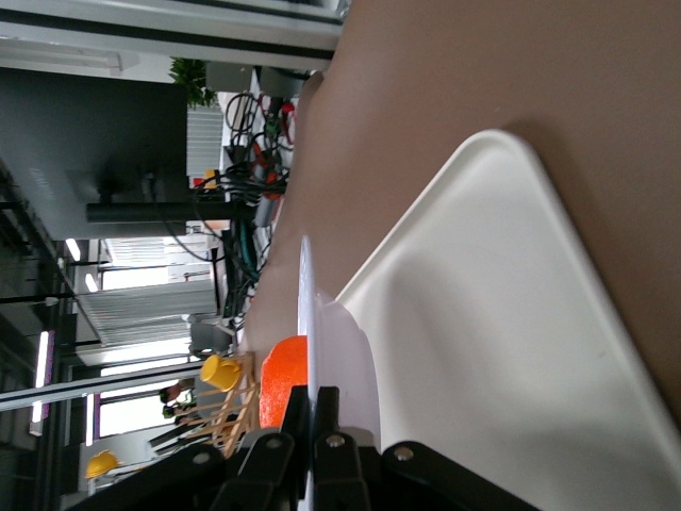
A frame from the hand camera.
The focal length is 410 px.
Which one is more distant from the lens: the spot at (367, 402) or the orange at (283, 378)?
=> the orange at (283, 378)
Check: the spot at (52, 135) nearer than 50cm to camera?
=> no
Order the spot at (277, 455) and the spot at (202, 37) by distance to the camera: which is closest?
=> the spot at (277, 455)
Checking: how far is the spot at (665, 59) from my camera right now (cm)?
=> about 14.0cm
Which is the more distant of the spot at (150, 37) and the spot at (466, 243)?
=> the spot at (150, 37)
